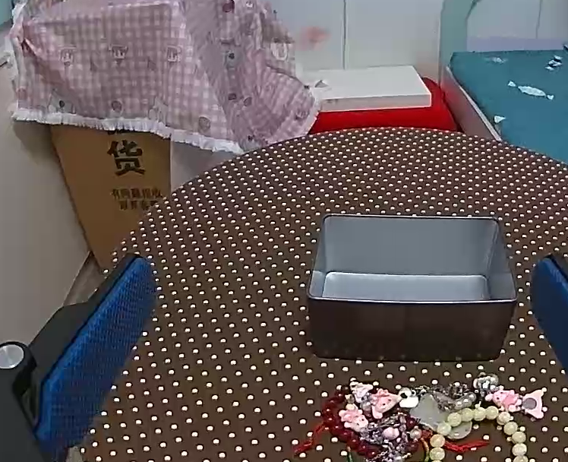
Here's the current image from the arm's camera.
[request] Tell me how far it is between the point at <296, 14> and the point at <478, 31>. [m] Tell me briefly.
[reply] 0.708 meters
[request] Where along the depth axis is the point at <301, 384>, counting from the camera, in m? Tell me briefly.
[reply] 0.333 meters, roughly.
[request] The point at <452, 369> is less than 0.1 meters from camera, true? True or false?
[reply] false
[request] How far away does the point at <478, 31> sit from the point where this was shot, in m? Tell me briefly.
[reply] 1.555 meters, roughly.
